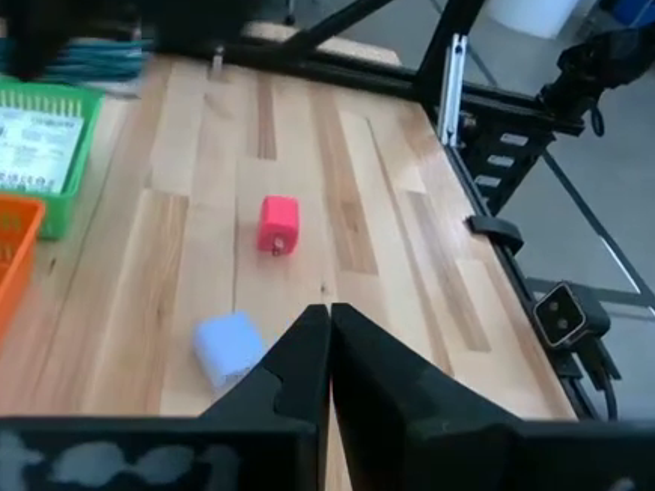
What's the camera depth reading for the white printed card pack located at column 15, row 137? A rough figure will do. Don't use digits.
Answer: Thirty-eight centimetres.
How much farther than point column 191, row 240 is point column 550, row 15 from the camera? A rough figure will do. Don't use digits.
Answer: Four hundred seventeen centimetres.
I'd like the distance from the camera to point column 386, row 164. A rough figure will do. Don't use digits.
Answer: Sixty centimetres.
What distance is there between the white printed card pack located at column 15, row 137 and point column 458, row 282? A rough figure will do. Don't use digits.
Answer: Forty-two centimetres.
